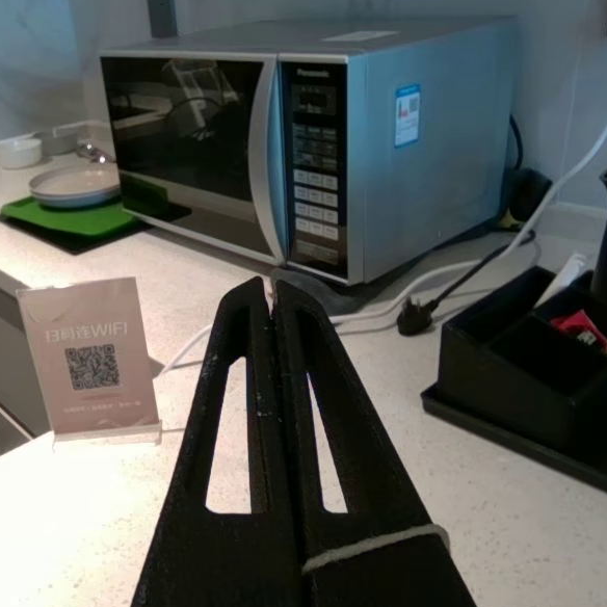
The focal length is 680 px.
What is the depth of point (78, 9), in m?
1.572
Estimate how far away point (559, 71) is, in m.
0.846
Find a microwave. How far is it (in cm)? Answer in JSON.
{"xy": [314, 131], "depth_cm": 73.9}
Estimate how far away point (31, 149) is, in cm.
157.7
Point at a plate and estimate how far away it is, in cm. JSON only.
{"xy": [78, 186], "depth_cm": 119.3}
